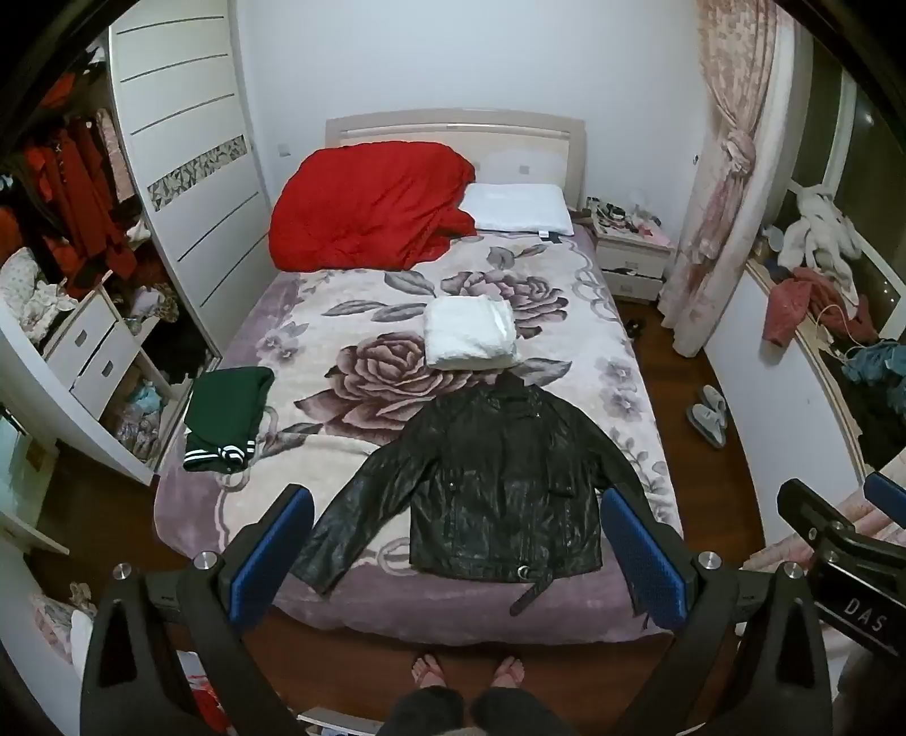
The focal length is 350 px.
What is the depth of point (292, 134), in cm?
160.4
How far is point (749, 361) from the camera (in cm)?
128.4
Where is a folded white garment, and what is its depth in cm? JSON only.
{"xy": [469, 334], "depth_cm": 99.2}
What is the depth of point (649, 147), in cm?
150.4
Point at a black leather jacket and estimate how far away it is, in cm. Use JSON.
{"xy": [499, 486], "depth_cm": 77.9}
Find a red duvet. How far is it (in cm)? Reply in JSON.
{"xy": [368, 204], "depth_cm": 136.5}
